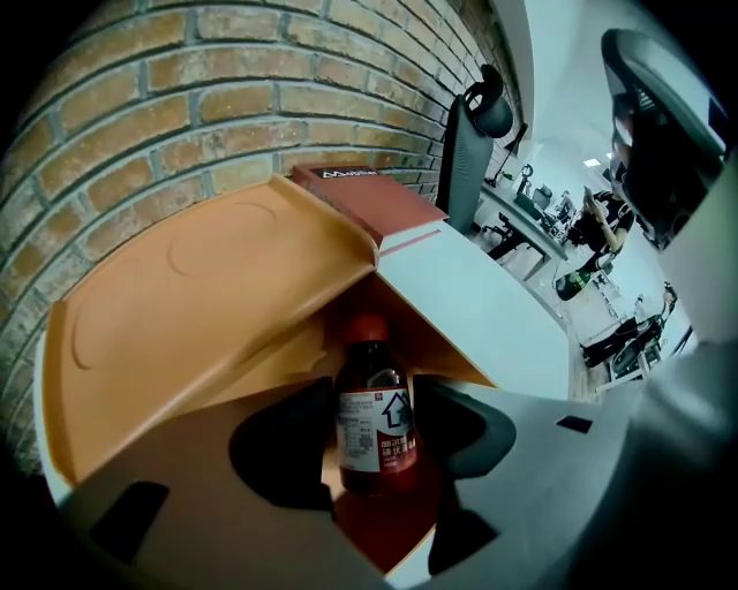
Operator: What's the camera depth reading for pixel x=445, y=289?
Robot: 8.3 in
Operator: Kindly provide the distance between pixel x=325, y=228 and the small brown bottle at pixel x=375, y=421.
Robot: 4.7 in
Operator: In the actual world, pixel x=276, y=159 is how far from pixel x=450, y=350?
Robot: 14.5 in
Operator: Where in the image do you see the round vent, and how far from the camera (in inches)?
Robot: not in frame
